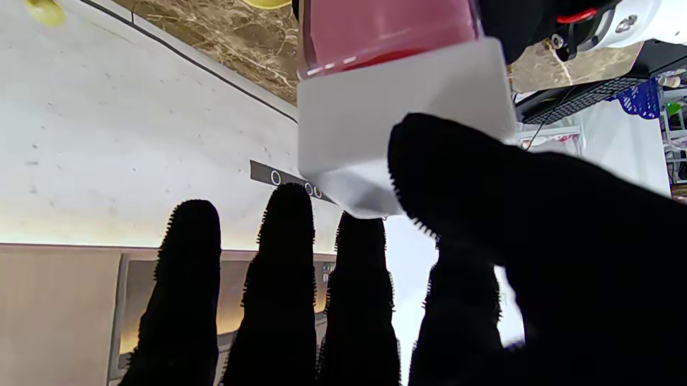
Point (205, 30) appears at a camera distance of 612 mm.
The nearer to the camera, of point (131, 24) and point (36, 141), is point (36, 141).
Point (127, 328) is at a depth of 468 mm.
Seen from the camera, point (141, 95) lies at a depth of 538 mm.
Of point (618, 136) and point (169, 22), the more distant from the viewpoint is point (618, 136).
